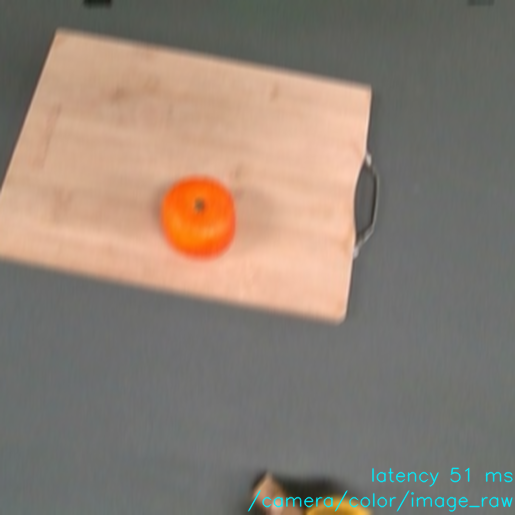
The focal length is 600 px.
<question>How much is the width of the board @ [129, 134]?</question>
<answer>32.7 cm</answer>
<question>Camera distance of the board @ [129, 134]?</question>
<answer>58.0 cm</answer>
